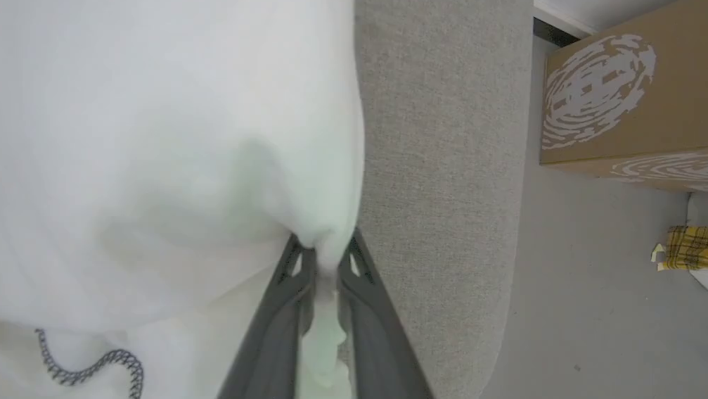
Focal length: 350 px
From where this photo was taken, how far away is the point at (654, 348)? (Unit: centimeters) Digits only.
=> 89.3
From where this photo was taken, how far away is the point at (498, 75)? (Unit: centimeters) Digits only.
=> 22.7
From where this photo was taken, how far away is the point at (675, 23)? (Unit: centimeters) Digits only.
=> 53.7
From where this photo was taken, how far away is the point at (544, 52)? (Unit: centimeters) Digits only.
=> 73.1
From where this photo was taken, how far away is the point at (386, 34)? (Unit: centimeters) Digits only.
=> 18.6
